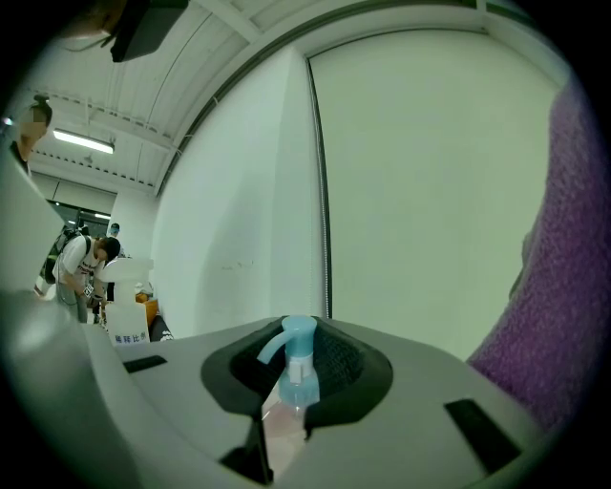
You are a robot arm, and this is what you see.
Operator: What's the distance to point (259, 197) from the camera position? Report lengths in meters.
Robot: 0.246 m
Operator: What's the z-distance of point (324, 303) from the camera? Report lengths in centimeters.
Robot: 32.7 cm
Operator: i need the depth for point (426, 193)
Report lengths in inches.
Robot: 9.5 in
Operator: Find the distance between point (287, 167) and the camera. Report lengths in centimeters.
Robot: 26.8 cm
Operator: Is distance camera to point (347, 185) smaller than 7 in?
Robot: no
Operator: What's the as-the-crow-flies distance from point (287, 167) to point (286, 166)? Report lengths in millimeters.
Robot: 3 mm
